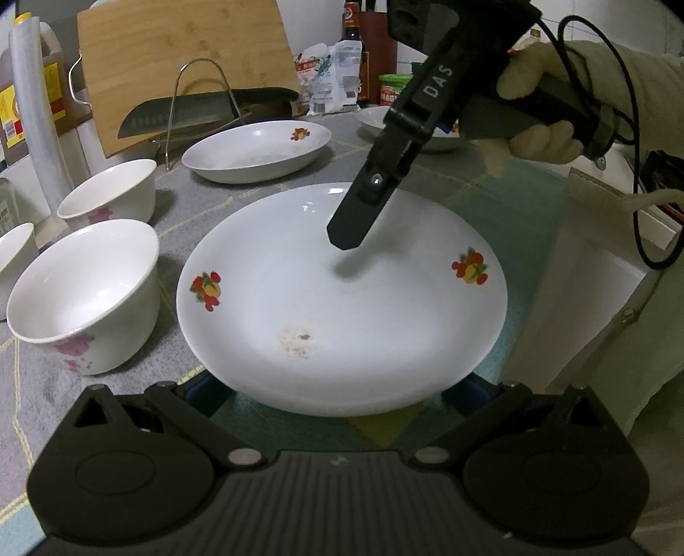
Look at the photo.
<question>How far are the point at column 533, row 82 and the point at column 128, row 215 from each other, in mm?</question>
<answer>Approximately 320 millimetres.</answer>
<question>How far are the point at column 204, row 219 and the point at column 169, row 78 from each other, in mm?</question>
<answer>Approximately 269 millimetres.</answer>
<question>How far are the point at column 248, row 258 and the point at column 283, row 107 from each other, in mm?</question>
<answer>Approximately 468 millimetres.</answer>
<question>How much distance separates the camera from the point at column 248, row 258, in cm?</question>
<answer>Approximately 20.4 centimetres.</answer>
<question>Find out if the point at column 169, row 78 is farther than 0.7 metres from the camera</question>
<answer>Nope.</answer>
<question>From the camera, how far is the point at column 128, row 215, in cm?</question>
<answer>Approximately 22.8 centimetres.</answer>
